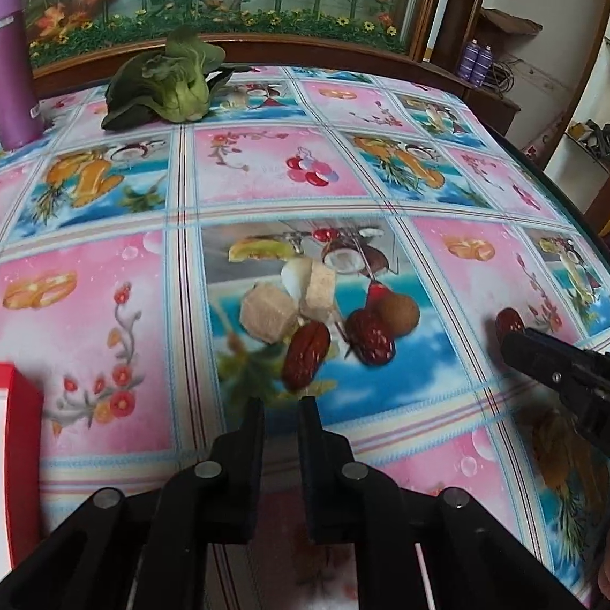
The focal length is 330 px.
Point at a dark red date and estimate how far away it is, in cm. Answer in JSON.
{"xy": [309, 343], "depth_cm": 13.8}
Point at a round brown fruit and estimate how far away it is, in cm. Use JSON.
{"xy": [398, 311], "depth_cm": 15.3}
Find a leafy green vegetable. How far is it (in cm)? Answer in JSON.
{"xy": [166, 84], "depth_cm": 22.6}
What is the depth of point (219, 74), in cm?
27.1
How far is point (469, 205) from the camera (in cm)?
24.5
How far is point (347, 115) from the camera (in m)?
0.324
